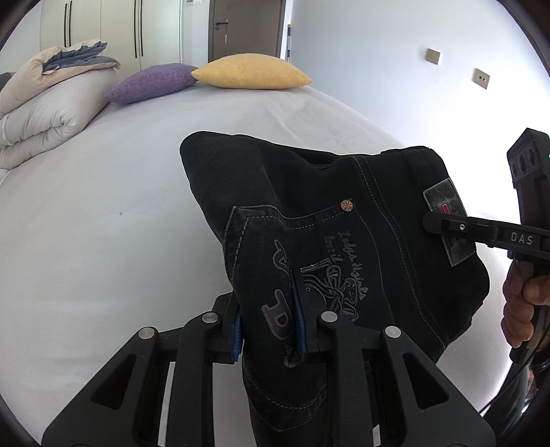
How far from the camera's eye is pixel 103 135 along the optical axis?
49.5 cm

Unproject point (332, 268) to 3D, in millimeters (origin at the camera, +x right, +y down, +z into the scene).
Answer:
(50, 35, 161)

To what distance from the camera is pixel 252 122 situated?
539 mm

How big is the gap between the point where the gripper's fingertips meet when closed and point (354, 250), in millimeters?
85

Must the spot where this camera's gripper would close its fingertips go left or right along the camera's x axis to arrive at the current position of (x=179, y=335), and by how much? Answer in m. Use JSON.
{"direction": "left", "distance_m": 0.037}

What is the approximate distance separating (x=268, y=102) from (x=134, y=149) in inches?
18.23

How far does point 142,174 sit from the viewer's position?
1.227ft

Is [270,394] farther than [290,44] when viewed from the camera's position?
No

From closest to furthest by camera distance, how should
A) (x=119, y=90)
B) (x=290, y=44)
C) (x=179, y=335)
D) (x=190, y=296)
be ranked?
(x=179, y=335), (x=190, y=296), (x=119, y=90), (x=290, y=44)

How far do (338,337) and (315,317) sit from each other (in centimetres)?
1.7

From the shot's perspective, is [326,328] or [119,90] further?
[119,90]

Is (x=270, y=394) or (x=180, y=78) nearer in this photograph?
(x=270, y=394)

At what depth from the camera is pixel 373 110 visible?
150.3 centimetres

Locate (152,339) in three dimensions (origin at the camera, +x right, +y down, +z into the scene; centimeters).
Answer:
(-4.5, 4.5, 6.5)

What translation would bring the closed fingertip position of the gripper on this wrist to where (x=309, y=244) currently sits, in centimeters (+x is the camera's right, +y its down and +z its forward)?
(3.3, -1.8, 4.2)

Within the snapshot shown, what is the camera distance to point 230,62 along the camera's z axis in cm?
66.5

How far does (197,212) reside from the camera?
32.1 centimetres

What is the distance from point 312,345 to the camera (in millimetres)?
68

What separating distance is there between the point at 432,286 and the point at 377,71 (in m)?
1.908

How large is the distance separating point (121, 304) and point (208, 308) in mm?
121

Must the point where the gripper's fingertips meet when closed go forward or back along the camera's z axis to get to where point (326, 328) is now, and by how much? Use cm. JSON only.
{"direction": "back", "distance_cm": 5.6}

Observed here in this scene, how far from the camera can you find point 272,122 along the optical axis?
1.784 ft

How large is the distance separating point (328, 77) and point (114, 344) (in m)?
2.641

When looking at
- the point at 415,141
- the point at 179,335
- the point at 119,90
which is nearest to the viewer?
the point at 179,335

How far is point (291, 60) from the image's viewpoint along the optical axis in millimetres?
2456

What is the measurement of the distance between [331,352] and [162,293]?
0.233m

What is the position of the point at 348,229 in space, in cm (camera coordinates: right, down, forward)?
(7.0, 0.4, 18.2)
